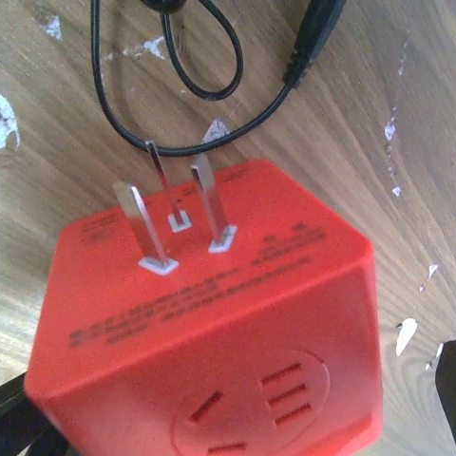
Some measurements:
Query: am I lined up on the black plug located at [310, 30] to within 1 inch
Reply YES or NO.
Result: NO
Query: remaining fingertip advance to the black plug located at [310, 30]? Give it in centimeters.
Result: about 3.5 centimeters
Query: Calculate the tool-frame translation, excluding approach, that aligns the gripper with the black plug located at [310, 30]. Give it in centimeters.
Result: right 1.0 centimeters / up 7.7 centimeters
